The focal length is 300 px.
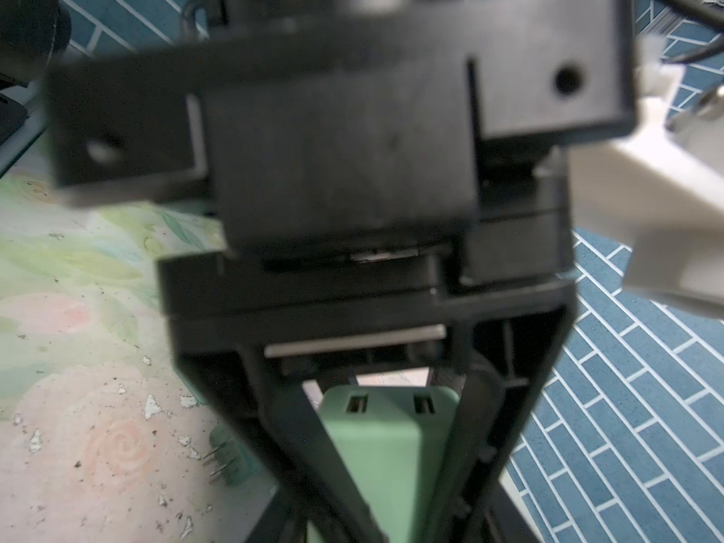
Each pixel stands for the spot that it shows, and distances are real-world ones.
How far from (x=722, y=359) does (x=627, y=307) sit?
135mm

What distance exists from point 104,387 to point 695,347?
744 millimetres

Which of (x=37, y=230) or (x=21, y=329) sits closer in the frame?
(x=21, y=329)

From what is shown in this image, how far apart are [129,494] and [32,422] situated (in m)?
0.064

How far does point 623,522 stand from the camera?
0.435 metres

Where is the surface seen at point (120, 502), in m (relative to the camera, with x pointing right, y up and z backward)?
(-0.136, -0.122, -0.178)

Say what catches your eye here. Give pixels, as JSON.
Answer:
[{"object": "green plug", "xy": [384, 451]}]

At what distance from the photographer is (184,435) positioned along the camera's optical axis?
0.223m

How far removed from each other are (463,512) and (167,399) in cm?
23.8

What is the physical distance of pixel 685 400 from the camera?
43.5 cm

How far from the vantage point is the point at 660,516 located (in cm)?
41.2

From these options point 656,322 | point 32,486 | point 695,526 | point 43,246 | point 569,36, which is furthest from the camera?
point 656,322

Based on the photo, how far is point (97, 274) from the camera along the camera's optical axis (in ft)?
0.853

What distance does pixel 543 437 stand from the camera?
54.5 centimetres

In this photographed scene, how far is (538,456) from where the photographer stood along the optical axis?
21.28 inches

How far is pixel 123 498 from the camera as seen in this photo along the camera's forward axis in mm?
181

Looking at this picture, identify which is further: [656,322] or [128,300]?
[656,322]

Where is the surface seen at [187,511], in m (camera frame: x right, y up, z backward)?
(-0.109, -0.141, -0.195)
